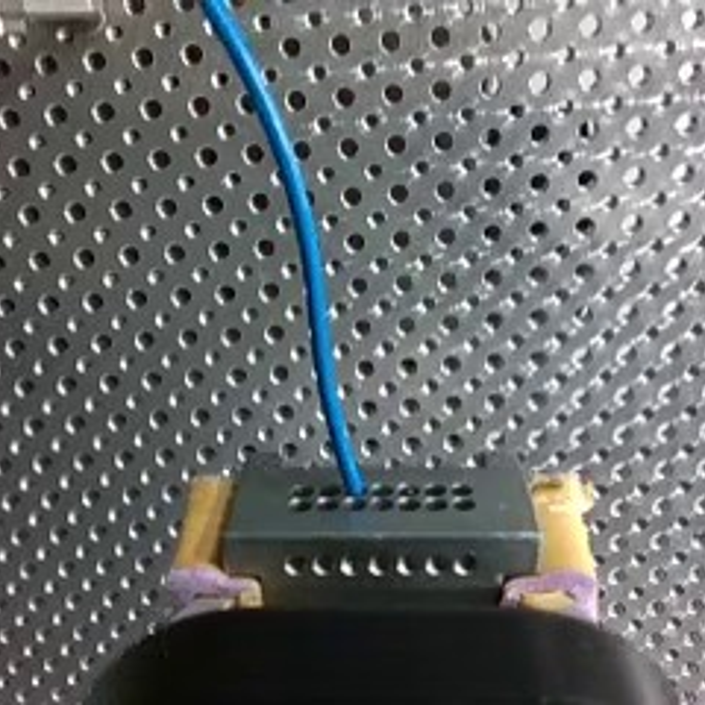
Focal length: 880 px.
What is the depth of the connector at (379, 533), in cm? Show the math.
Physical span ≈ 4.1 cm
Edges: (222, 528), (539, 539)
Span in pixels = sqrt((539 - 222)^2 + (539 - 528)^2) = 317 px
Distance = focal length * physical span / span in pixels = 880 * 4.1 / 317 = 11.4 cm
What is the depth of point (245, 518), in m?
0.116
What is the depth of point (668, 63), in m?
0.357
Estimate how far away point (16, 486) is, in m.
0.437
